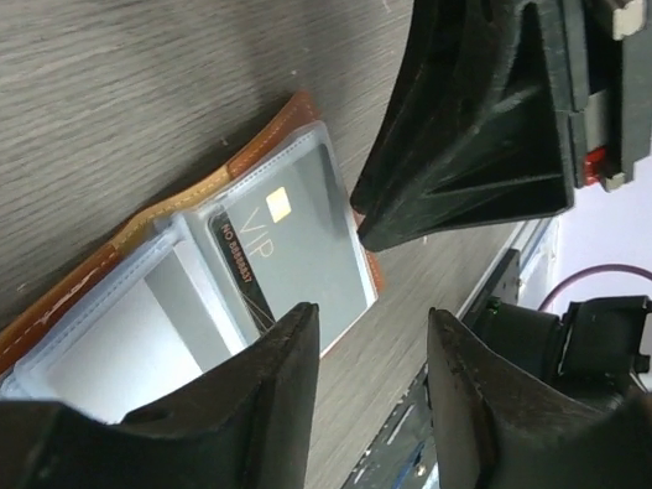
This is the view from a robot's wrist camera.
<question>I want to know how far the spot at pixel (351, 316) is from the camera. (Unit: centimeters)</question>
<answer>23.6</answer>
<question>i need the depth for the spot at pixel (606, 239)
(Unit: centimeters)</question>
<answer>67.3</answer>
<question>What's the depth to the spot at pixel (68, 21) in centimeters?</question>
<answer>13.8</answer>
